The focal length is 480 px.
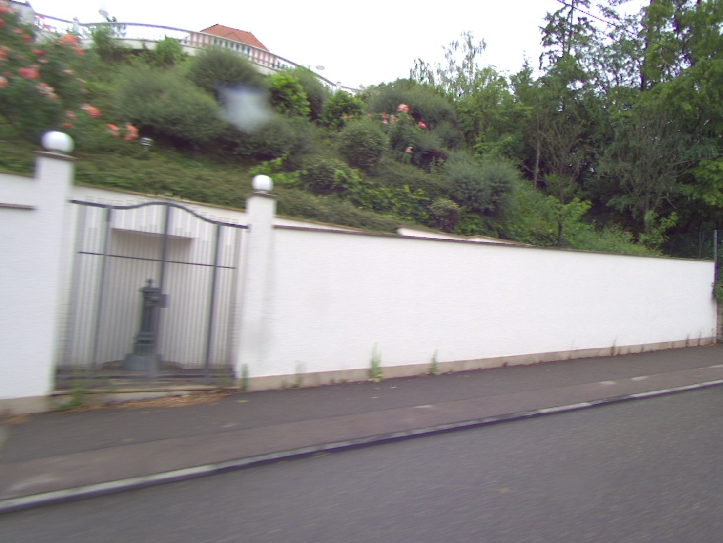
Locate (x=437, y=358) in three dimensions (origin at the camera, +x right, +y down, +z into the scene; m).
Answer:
(1.36, 1.48, 8.50)

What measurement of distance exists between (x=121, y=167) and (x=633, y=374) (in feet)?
30.3

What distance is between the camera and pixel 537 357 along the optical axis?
31.6ft

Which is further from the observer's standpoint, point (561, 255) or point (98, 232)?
point (561, 255)

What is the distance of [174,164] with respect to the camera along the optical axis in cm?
894

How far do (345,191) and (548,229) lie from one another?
721cm

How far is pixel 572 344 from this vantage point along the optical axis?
10.3 metres

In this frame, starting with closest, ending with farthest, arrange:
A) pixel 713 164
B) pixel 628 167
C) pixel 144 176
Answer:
pixel 144 176
pixel 713 164
pixel 628 167

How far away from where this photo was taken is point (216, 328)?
841 centimetres

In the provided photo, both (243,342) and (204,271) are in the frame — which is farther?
(204,271)

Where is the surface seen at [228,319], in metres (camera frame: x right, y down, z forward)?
(-2.31, 0.80, 8.54)

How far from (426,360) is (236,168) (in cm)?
600

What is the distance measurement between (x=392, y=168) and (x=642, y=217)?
7478mm

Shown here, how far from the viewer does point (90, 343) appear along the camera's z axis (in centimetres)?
759

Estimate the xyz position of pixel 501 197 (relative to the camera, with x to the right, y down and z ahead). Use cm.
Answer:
(392, -199, 1328)

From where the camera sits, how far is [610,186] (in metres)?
16.0

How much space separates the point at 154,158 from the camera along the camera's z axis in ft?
29.1

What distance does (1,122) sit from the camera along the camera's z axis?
8544mm

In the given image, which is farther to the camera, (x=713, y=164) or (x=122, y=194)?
(x=713, y=164)

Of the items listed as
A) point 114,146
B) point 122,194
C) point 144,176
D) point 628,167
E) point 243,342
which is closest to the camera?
point 122,194

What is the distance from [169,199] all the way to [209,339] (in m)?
2.54

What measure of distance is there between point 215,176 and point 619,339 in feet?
31.6

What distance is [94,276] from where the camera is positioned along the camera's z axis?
20.5 feet
